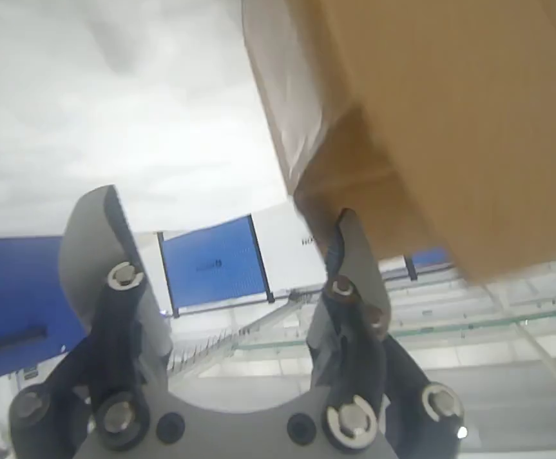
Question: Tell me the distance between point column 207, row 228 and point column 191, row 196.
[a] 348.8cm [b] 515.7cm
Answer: a

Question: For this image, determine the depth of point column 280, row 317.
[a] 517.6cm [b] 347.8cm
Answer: a

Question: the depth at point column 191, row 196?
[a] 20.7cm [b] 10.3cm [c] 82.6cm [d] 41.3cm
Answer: d

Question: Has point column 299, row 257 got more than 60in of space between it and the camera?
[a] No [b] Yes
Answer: b

